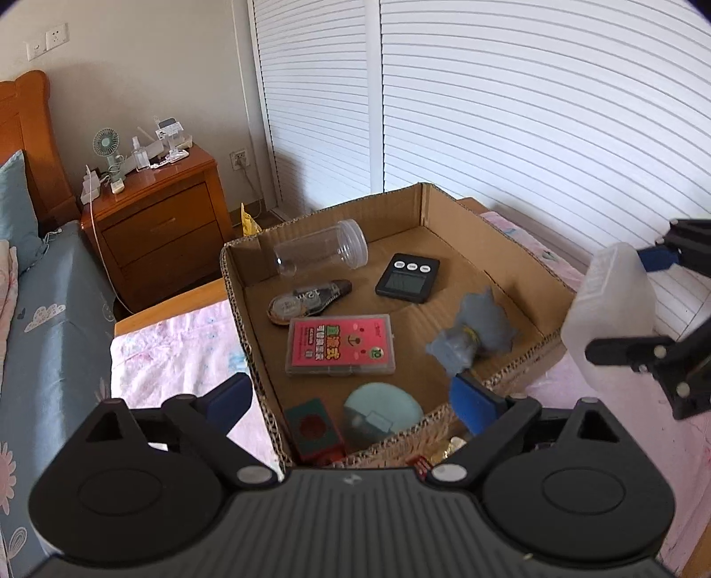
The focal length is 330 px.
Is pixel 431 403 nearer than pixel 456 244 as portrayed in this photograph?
Yes

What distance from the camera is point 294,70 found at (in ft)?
2.90

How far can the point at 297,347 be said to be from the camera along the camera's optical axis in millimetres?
267

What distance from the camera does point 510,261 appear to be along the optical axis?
29.0 centimetres

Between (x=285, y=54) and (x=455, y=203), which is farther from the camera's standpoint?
(x=285, y=54)

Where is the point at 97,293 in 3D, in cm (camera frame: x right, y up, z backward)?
(-70.7, 1.6, -71.7)

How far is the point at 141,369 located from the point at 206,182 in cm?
80.1

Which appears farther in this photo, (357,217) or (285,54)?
(285,54)

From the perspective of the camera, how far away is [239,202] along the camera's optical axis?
1440 millimetres

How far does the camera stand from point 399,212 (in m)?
0.39

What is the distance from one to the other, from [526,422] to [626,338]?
109mm

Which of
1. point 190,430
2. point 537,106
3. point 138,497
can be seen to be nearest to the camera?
point 138,497

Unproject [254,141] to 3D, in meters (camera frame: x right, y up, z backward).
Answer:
(-0.429, 0.692, -1.298)

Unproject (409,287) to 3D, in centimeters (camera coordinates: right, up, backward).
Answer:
(5.5, 1.1, -31.8)

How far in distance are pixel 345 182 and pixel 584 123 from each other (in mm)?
747

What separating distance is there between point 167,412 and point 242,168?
1.48 metres

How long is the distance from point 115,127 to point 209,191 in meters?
0.53

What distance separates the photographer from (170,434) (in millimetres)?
82

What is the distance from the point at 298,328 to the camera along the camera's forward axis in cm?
27.9

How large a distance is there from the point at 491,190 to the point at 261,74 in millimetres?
1069

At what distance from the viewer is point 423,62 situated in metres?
0.51

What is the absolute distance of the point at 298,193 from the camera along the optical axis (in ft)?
4.30

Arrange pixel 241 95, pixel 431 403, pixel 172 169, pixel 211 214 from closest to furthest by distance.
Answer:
pixel 431 403, pixel 172 169, pixel 211 214, pixel 241 95
